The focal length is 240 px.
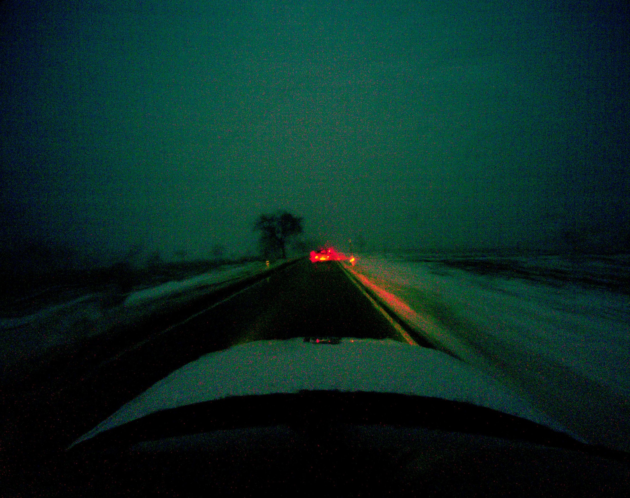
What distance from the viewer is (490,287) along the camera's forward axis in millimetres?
8963

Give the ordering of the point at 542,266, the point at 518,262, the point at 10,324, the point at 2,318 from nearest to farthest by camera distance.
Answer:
the point at 10,324
the point at 2,318
the point at 542,266
the point at 518,262

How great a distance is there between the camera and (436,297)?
7325 mm

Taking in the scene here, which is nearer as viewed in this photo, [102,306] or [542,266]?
[102,306]

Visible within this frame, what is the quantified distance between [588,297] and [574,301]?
3.50 feet

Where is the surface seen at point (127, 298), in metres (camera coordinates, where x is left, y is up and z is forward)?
(7.53, -1.98, 9.26)

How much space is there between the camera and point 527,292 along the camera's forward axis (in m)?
7.98

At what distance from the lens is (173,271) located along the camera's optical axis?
23.4m

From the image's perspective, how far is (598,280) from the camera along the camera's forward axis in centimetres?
976

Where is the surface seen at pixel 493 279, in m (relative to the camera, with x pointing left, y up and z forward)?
(-8.19, -1.45, 11.10)

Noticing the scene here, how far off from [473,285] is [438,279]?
5.88ft

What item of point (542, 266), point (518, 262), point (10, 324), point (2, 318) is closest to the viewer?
point (10, 324)

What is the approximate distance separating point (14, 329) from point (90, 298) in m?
4.77

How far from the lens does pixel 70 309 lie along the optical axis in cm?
781

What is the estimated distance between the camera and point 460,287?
913 centimetres

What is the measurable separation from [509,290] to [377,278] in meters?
5.03

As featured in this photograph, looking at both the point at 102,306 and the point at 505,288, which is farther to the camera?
the point at 505,288

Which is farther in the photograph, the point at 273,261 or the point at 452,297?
the point at 273,261

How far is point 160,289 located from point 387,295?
1109cm

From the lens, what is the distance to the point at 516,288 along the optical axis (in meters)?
8.69

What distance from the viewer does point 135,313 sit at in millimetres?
5673

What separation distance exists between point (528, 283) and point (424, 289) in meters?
4.66

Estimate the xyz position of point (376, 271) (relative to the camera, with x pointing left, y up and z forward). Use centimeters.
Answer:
(-370, -156, 1533)
